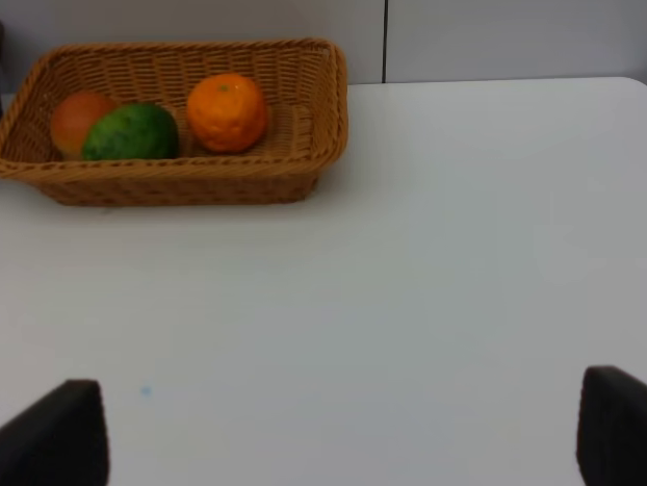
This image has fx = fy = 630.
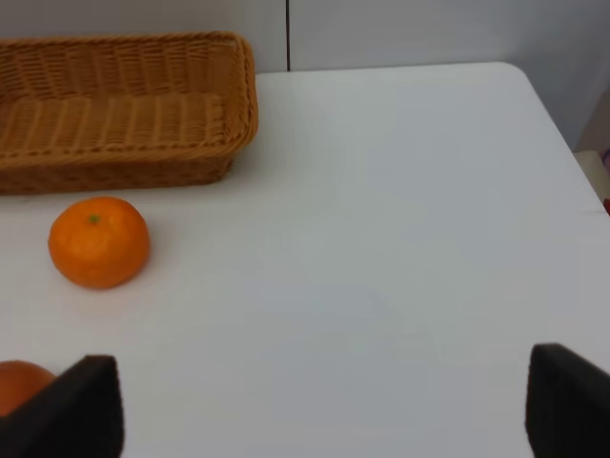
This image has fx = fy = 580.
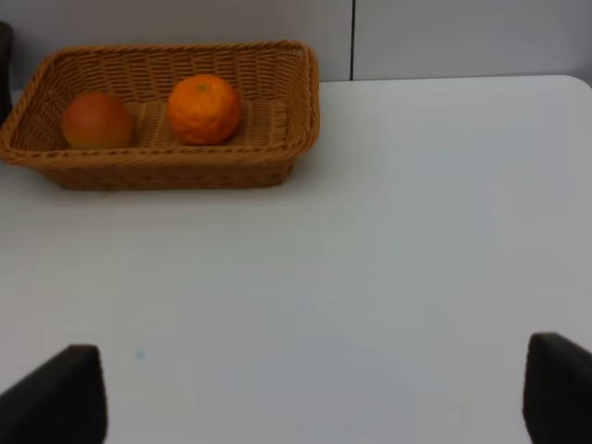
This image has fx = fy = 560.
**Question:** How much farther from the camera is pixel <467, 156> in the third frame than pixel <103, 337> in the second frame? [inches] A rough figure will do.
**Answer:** 6

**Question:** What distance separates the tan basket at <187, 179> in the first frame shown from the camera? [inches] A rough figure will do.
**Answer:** 20

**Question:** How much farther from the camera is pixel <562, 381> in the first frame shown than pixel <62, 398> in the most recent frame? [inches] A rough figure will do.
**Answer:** 13

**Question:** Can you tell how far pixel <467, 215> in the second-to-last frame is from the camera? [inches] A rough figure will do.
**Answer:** 20

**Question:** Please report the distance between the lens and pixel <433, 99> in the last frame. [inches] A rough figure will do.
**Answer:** 25

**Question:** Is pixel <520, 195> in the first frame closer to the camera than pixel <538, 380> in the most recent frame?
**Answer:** No.

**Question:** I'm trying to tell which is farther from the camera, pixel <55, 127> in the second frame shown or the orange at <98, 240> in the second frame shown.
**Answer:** pixel <55, 127> in the second frame shown

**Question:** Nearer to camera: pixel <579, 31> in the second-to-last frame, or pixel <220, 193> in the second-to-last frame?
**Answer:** pixel <220, 193> in the second-to-last frame

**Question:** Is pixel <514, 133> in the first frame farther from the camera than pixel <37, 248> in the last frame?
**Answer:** Yes.

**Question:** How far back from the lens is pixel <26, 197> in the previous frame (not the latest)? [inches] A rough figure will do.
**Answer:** 21

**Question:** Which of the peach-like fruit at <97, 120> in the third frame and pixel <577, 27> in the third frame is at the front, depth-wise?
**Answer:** peach-like fruit at <97, 120> in the third frame

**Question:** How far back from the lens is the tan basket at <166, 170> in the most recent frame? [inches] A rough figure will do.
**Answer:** 20

